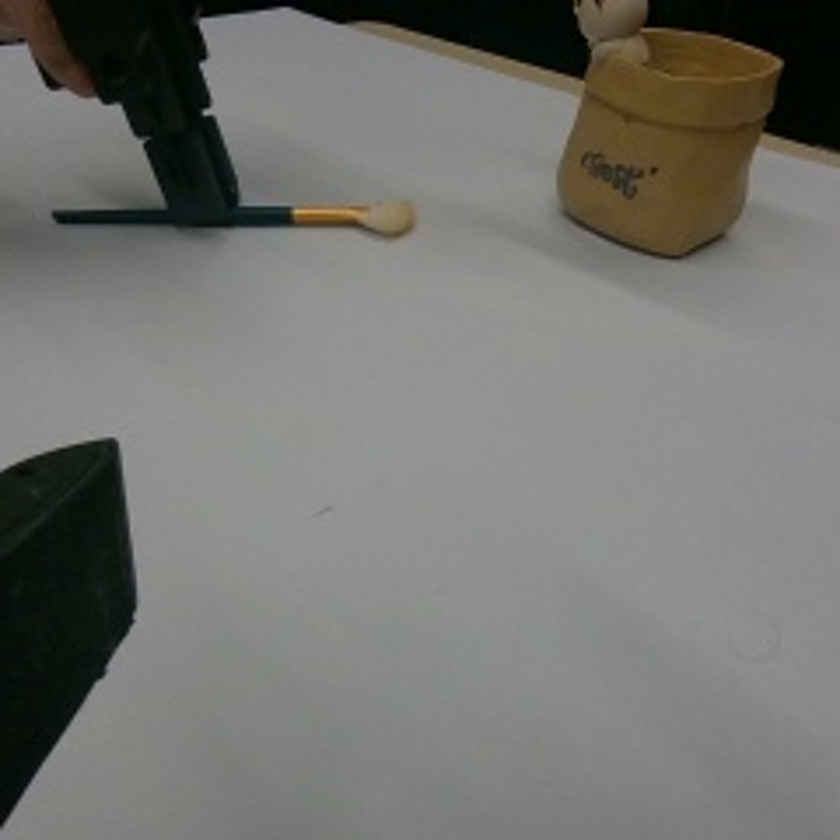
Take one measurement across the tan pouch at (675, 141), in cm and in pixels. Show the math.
Real size ≈ 7.4 cm
Edge pixels: (578, 114), (746, 162)
Size in pixels = sqrt((746 - 578)^2 + (162 - 114)^2) = 175 px
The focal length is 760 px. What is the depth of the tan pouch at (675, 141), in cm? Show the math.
Distance = focal length * real size / size in pixels = 760 * 7.4 / 175 = 32.1 cm
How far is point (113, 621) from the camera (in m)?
0.08
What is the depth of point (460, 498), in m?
0.22
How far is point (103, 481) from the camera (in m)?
0.08
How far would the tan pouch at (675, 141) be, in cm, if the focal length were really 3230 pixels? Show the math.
Distance = focal length * real size / size in pixels = 3230 * 7.4 / 175 = 136.6 cm
